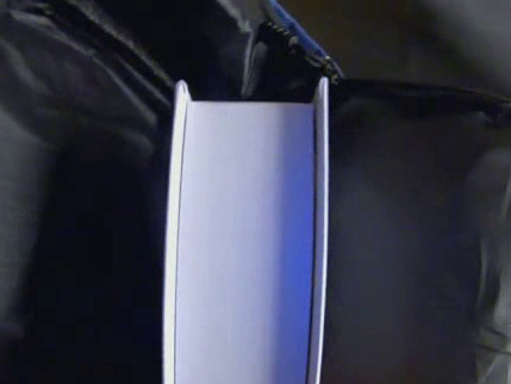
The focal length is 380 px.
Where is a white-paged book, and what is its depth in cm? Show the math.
Position in the image: (241, 288)
Opposite edges: (164, 328), (323, 331)
Size in the image = √((323 - 164)² + (331 - 328)²) = 159 px
True size ≈ 3.8 cm
Distance from the camera = focal length × true size / size in the image = 380 × 3.8 / 159 = 9.1 cm
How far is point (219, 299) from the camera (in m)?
0.09
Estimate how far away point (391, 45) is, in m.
0.40
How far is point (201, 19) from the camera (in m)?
0.12
